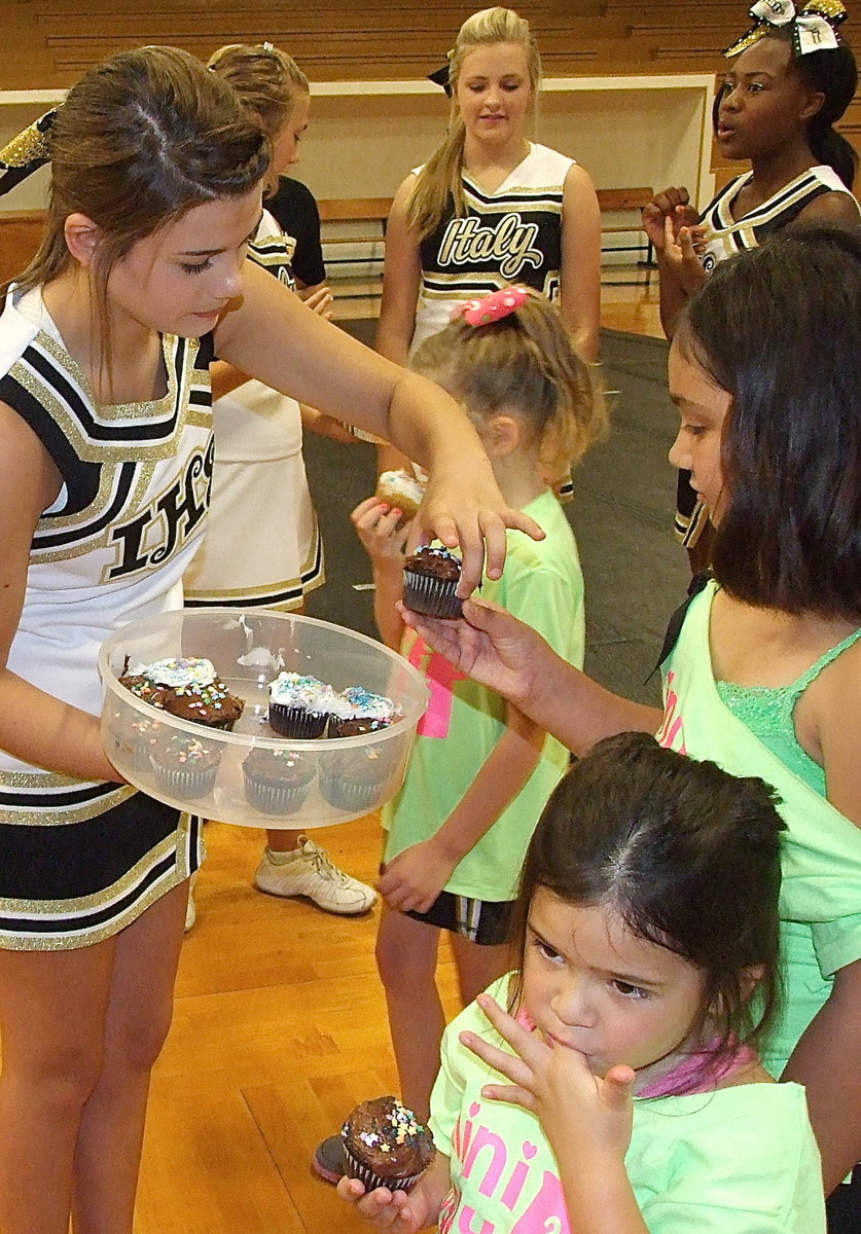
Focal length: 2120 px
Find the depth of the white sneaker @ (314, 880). 2.98 m.
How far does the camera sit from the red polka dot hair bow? 2.38 m.
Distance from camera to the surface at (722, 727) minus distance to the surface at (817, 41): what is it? -1.57 m.
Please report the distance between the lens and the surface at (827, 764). 1.67 m.
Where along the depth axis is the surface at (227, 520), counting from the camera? 2.88 m.
